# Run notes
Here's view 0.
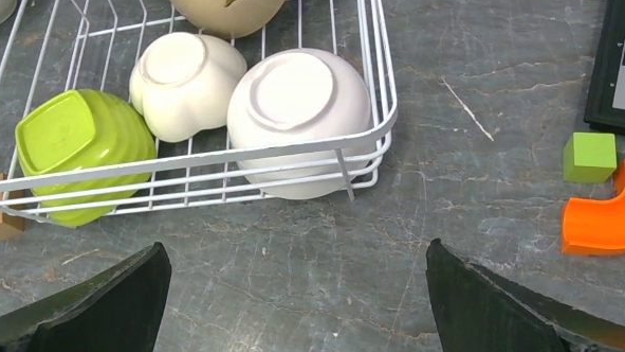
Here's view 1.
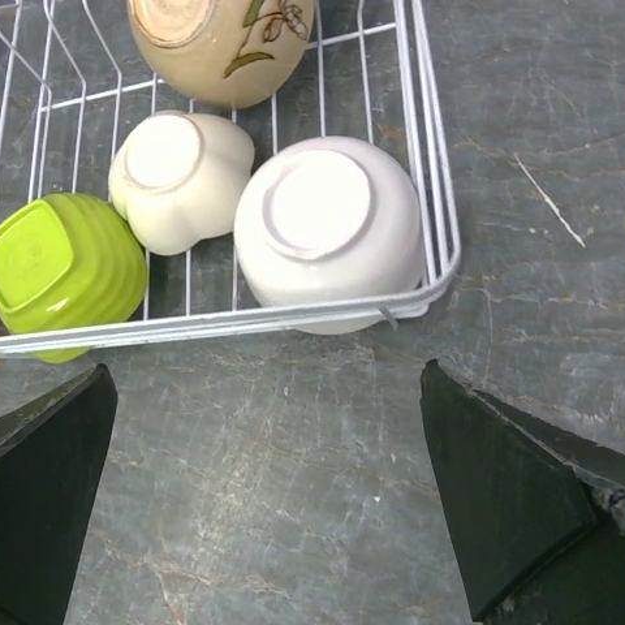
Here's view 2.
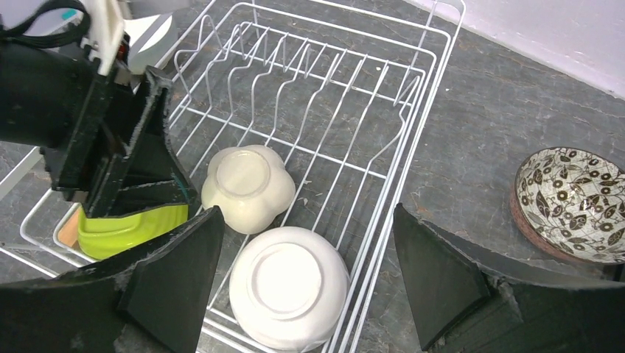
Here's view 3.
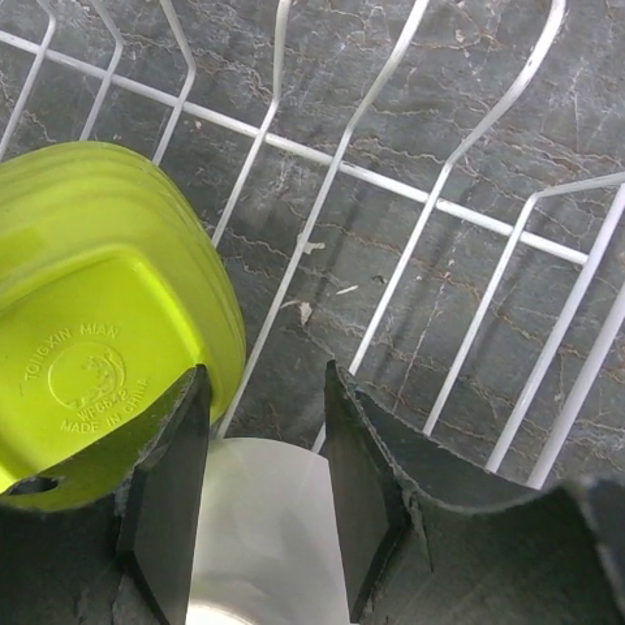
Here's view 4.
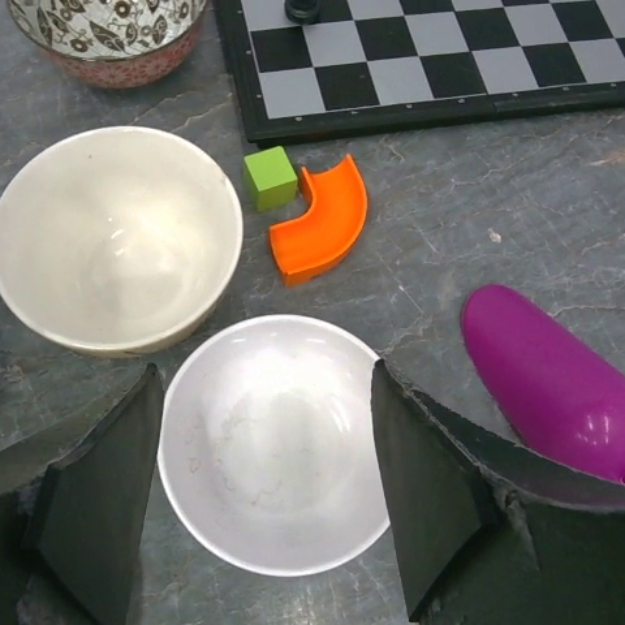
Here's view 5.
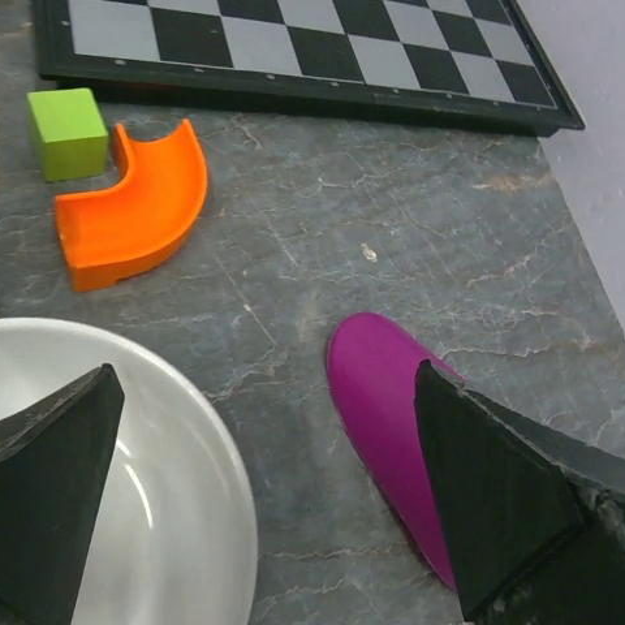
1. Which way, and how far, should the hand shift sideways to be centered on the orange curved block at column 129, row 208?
The lateral move that lines the hand up with the orange curved block at column 129, row 208 is 0.054 metres to the left.
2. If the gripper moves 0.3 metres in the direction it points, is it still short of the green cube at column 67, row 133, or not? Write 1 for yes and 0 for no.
0
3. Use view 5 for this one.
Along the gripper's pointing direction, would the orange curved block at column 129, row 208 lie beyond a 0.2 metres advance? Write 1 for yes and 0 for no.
0
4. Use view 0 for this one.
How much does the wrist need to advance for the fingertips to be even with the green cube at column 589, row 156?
Along the gripper's pointing direction, the green cube at column 589, row 156 lies ahead of the fingertips by 0.124 metres.
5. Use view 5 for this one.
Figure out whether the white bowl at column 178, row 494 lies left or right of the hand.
For alignment with the white bowl at column 178, row 494, the direction of travel is left.
